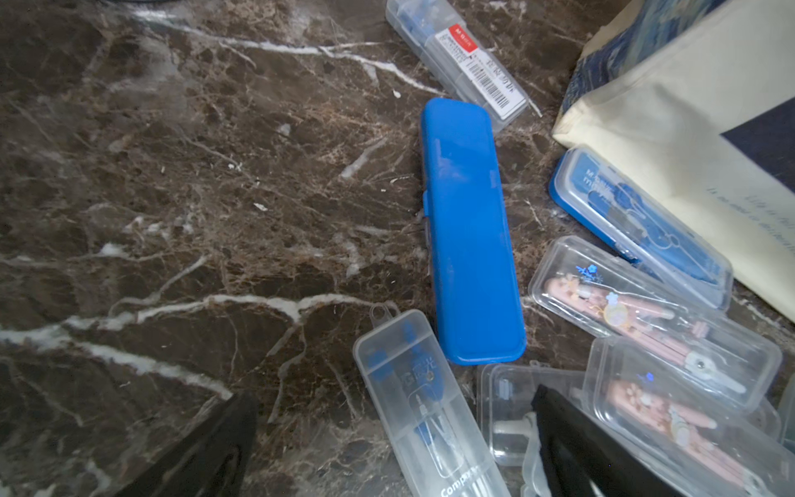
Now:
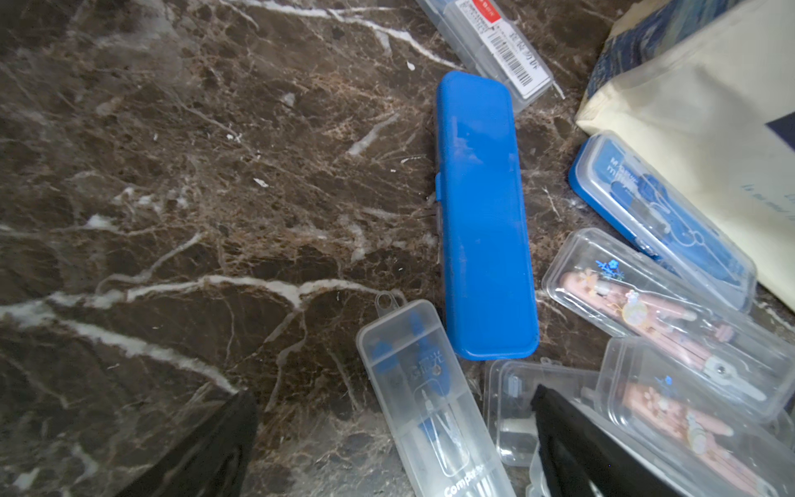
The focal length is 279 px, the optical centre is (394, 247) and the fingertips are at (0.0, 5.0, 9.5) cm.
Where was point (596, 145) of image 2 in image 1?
[573, 159]
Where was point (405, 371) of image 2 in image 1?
[400, 378]
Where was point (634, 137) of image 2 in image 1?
[608, 148]
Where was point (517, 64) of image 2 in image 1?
[494, 89]
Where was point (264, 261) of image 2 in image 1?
[264, 279]
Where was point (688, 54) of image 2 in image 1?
[647, 73]
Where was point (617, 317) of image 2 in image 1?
[599, 318]
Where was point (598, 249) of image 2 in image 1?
[578, 255]
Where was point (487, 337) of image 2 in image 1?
[476, 341]
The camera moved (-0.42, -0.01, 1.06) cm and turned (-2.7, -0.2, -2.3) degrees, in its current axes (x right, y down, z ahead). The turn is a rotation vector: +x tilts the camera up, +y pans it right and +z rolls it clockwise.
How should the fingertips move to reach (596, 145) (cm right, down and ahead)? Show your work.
Same point in image 1: (573, 159)
Lens distortion: small, but non-square pixels can throw off triangulation
Depth: about 19.4 cm
Right of the camera: about 14.1 cm
Down from the camera: about -6.7 cm
Offset = (right, down, depth) - fingertips = (14.1, -6.7, 19.4) - (0.0, 5.0, 9.5) = (14.1, -11.7, 9.9) cm
If I closed now, would that point be between the fingertips? no
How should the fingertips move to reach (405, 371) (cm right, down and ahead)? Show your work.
Same point in image 1: (400, 378)
Lens distortion: small
Corrected for the turn = (400, 378) rotated by (2.7, 0.2, 2.3) degrees = (396, 362)
Shift in x = 396 - 405 = -9 px, too small to triangulate
Depth: about 13.1 cm
Right of the camera: about 0.5 cm
Down from the camera: about 5.4 cm
Offset = (right, down, depth) - fingertips = (0.5, 5.4, 13.1) - (0.0, 5.0, 9.5) = (0.5, 0.4, 3.6) cm
If I closed now, would that point be between the fingertips? no
